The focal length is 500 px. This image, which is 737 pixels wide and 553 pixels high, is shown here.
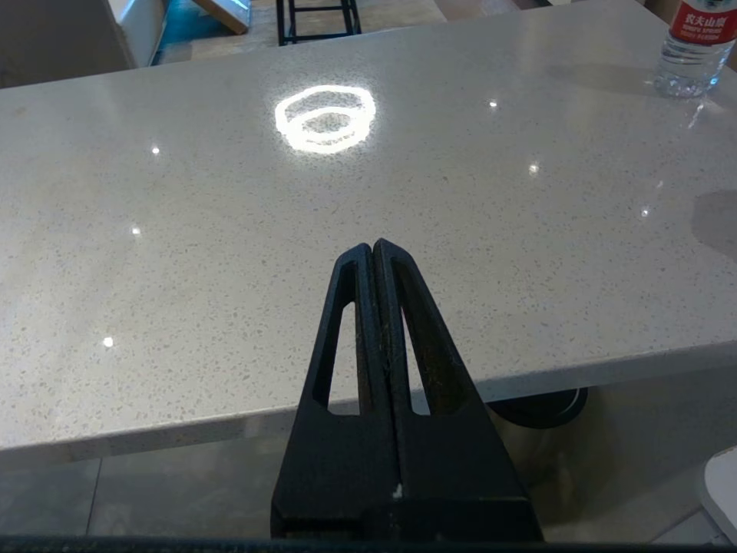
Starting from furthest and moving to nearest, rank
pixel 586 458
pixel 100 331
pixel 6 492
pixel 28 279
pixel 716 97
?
pixel 6 492, pixel 586 458, pixel 716 97, pixel 28 279, pixel 100 331

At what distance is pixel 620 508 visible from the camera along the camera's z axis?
2.956 ft

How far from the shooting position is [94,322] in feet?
1.310

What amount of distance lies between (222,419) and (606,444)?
0.813 meters

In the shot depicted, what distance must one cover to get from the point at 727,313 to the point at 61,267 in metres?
0.557

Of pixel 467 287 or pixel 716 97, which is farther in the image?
pixel 716 97

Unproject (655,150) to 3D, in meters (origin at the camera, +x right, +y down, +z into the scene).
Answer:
(0.285, -0.125, 0.514)

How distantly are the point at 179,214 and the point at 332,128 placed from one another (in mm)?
203

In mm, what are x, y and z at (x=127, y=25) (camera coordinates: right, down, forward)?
(-972, -1007, 1915)

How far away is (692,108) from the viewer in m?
0.559

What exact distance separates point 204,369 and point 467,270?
22.5 centimetres

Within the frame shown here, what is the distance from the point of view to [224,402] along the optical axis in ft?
1.135

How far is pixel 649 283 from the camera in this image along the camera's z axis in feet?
1.319

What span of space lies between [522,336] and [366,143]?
28.3 cm

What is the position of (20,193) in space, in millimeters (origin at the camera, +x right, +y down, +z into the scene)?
(-391, -94, 525)

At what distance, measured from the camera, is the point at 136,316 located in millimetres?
401

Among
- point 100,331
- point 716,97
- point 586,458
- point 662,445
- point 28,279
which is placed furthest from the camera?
point 586,458

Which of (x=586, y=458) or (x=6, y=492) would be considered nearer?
(x=586, y=458)

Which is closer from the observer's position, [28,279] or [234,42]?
[28,279]

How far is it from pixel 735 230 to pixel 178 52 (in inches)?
109.72

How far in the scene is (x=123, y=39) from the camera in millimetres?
1902

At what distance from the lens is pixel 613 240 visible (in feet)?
1.425

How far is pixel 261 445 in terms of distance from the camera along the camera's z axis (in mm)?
1141
